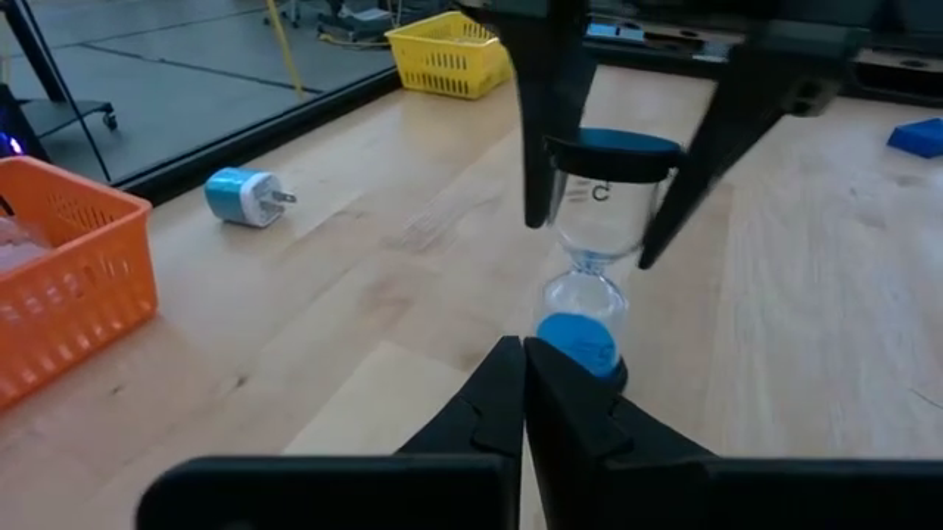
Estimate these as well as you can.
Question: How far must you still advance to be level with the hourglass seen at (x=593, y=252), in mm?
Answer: 58 mm.

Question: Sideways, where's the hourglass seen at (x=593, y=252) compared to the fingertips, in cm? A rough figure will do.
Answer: Right by 3 cm.

